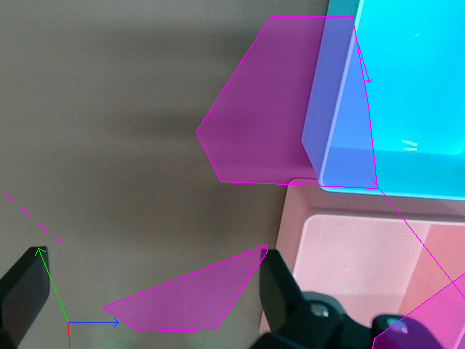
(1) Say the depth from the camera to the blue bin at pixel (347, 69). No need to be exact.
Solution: 348 millimeters
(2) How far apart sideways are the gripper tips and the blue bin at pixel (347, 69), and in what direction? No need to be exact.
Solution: Right: 173 millimeters
